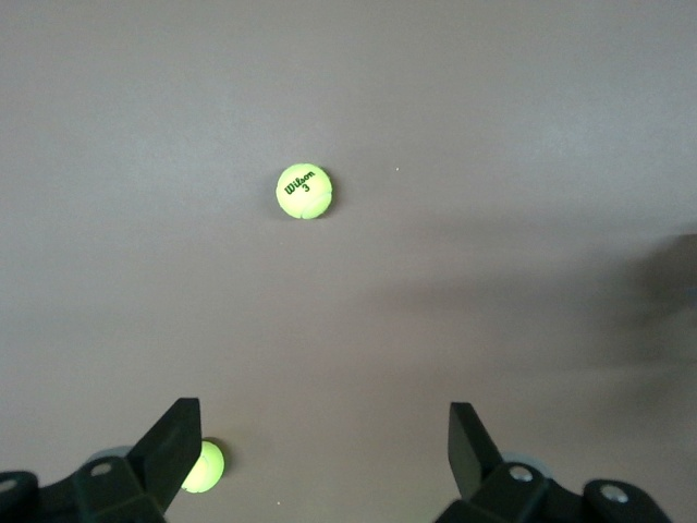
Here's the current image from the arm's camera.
Q: Quick one: depth of the spot at x=180, y=478? Roughly is fine.
A: Maybe 5in.
Q: Check if the spot at x=159, y=481 is closer to camera than the spot at x=543, y=464. Return a boolean.
A: true
Q: Which object has the greater depth, the spot at x=133, y=381 or the spot at x=453, y=35?
A: The spot at x=133, y=381 is further.
Q: So how far is the spot at x=543, y=464 from the spot at x=133, y=381? Roughly is fine.
A: It's about 24in.
Q: Give an estimate of the distance between the spot at x=0, y=268 and the spot at x=180, y=478. Roughly is fine.
A: Roughly 25in.
